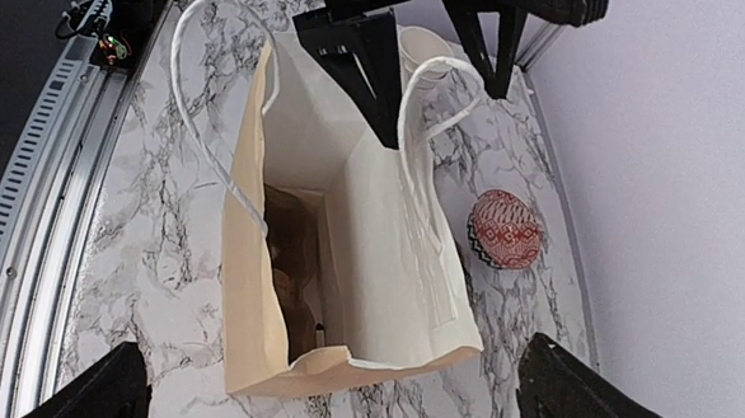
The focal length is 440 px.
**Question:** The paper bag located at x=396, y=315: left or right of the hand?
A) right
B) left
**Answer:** A)

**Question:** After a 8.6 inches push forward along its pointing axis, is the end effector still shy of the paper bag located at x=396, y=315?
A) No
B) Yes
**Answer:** A)

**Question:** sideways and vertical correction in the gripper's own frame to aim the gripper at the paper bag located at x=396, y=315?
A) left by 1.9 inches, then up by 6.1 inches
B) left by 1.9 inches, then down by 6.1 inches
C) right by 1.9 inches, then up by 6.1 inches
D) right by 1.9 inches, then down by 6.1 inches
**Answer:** D)

